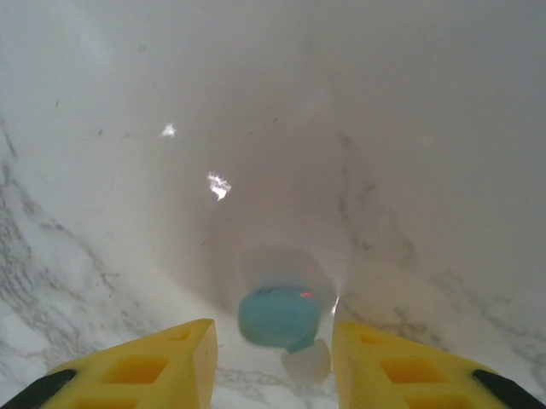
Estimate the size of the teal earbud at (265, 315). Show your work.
Real size ≈ 2.2 cm
Edges: (238, 311), (317, 324)
Size in pixels = √((317 - 238)² + (324 - 311)²) = 80 px
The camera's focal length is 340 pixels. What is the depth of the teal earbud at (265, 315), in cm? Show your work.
Distance from the camera = focal length · real size / size in pixels = 340 · 2.2 / 80 = 9.4 cm
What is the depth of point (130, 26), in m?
0.08
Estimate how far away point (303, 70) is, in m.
0.07
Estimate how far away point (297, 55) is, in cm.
7.0
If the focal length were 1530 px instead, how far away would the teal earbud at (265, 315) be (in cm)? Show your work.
Distance from the camera = focal length · real size / size in pixels = 1530 · 2.2 / 80 = 42.1 cm
